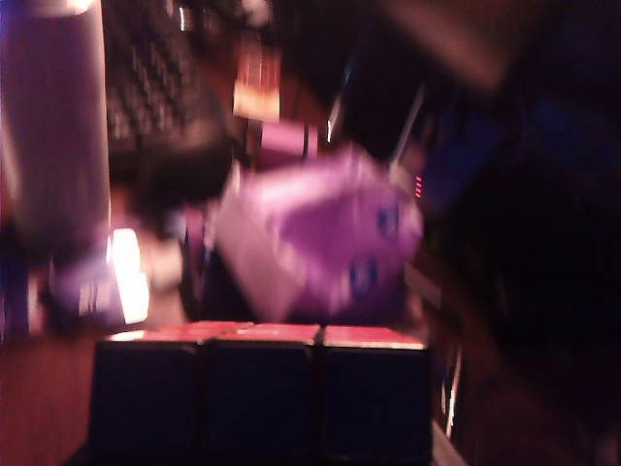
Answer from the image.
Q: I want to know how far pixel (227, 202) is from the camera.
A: 30.8 cm
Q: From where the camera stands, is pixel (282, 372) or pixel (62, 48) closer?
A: pixel (282, 372)
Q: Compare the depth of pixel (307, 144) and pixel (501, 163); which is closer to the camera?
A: pixel (307, 144)
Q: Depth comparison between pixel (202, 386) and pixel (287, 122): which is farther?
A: pixel (287, 122)
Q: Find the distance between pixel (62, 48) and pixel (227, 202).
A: 12.9 cm
